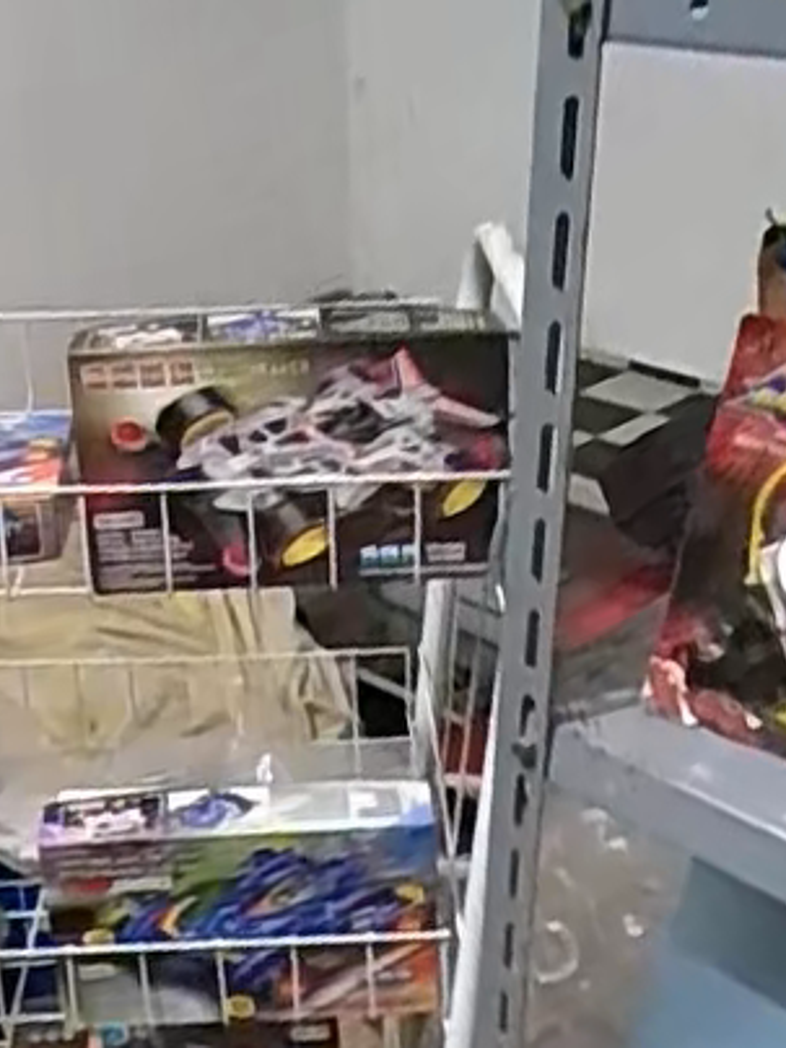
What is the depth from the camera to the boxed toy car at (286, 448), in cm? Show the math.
Edge pixels: (74, 462), (507, 434)
Real size parallel to the image plane ~ 23.9 cm
Apparent size = sqrt((507 - 74)**2 + (462 - 434)**2) = 434 px
Focal length ~ 1490 px
Distance = focal length * real size / apparent size = 1490 * 23.9 / 434 = 82.1 cm
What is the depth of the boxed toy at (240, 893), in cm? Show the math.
Edge pixels: (44, 901), (436, 901)
Real size parallel to the image plane ~ 23.8 cm
Apparent size = 436 - 44 = 392 px
Distance = focal length * real size / apparent size = 1490 * 23.8 / 392 = 90.5 cm
